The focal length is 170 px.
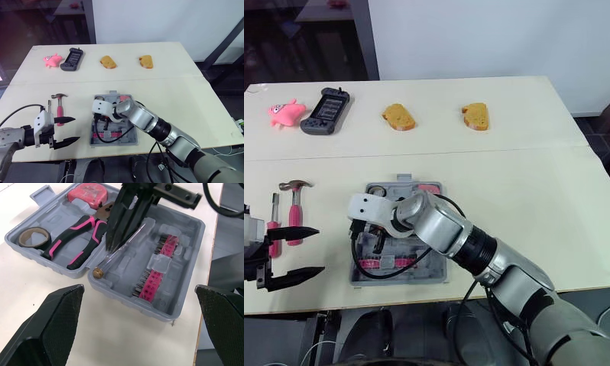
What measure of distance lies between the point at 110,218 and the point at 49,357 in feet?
0.496

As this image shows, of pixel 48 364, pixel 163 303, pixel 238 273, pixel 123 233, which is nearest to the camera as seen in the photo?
pixel 48 364

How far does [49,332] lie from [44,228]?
23.2 cm

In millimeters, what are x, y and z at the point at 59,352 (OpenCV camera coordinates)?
(-25, 32, 67)

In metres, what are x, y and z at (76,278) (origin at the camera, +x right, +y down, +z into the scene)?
(-0.059, 0.006, 0.217)

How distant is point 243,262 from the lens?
0.358m

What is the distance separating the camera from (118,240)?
0.179 m

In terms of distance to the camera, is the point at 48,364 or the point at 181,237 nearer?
the point at 48,364

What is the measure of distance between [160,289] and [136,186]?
0.408 feet

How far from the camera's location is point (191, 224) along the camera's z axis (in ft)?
0.944

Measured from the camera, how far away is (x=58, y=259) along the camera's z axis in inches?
8.79

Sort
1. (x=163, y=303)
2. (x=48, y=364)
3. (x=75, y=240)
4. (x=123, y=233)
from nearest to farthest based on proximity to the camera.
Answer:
1. (x=48, y=364)
2. (x=123, y=233)
3. (x=163, y=303)
4. (x=75, y=240)

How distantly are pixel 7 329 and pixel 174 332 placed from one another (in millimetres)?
187

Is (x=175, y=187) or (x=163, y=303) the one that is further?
(x=163, y=303)

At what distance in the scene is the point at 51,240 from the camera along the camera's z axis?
0.240 metres

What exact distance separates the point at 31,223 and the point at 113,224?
145 millimetres

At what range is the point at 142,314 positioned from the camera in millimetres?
199

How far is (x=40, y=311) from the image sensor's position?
0.067 meters

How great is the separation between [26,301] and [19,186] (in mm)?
263

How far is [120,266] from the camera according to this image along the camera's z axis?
0.750ft

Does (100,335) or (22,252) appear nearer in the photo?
(100,335)

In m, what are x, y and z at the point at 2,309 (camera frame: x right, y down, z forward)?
(-0.138, 0.040, 0.192)

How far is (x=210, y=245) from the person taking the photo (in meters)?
0.282
